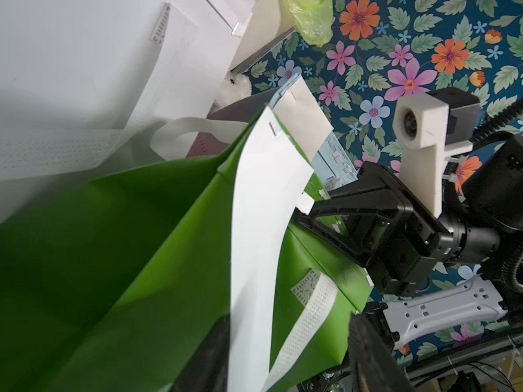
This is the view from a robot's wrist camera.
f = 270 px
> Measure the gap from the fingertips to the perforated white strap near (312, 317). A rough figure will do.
From the end effector fingertips to the perforated white strap near (312, 317) it is 12 centimeters.
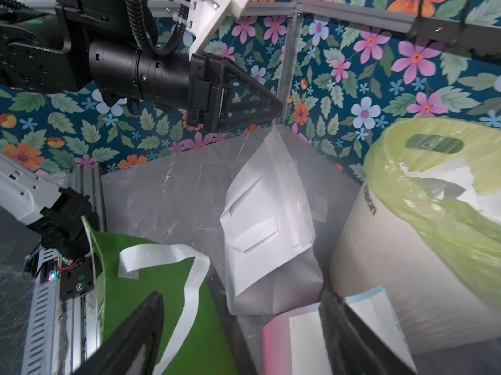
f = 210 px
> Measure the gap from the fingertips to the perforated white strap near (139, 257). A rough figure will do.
From the end effector fingertips to the perforated white strap near (139, 257) it is 18 centimeters.
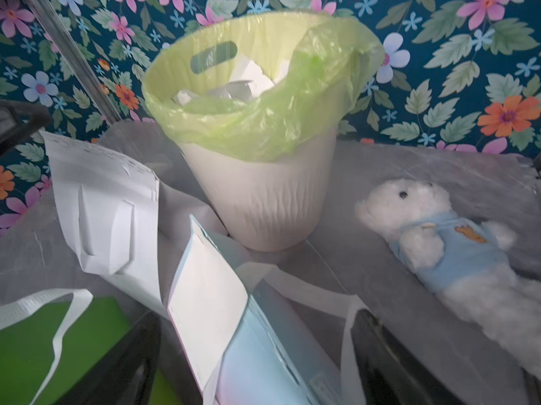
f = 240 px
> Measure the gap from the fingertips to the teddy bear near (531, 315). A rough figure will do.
From the end effector fingertips to the teddy bear near (531, 315) it is 33 centimeters.
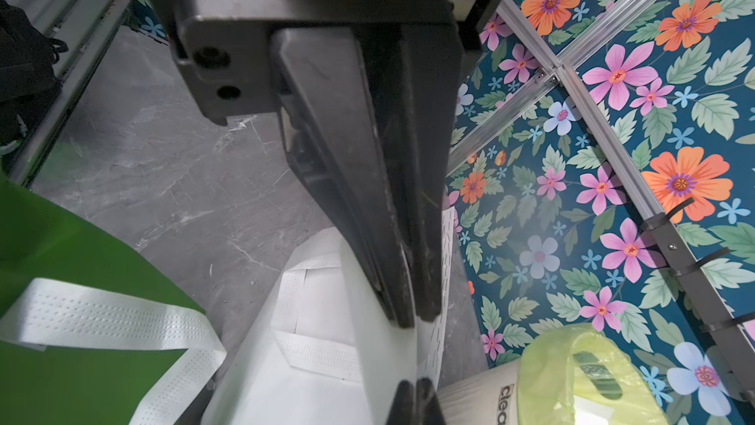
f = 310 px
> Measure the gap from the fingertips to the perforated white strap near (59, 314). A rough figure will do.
From the end effector fingertips to the perforated white strap near (59, 314) it is 16 centimeters.
